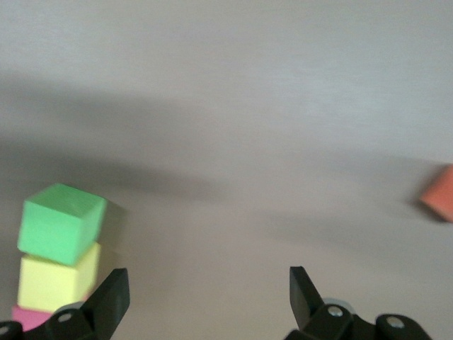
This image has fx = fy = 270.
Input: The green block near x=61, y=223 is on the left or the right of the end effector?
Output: Left.
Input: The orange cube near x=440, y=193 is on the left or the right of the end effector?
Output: Right.
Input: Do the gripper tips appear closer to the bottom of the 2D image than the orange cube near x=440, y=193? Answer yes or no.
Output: Yes.
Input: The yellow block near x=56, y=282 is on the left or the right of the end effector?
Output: Left.
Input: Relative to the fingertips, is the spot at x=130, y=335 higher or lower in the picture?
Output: Lower.
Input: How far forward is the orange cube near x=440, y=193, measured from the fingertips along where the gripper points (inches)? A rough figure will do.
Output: 7 inches.
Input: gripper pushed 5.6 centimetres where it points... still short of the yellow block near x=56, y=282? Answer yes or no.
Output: Yes.
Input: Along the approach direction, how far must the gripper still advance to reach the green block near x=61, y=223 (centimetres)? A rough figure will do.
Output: 12 centimetres.
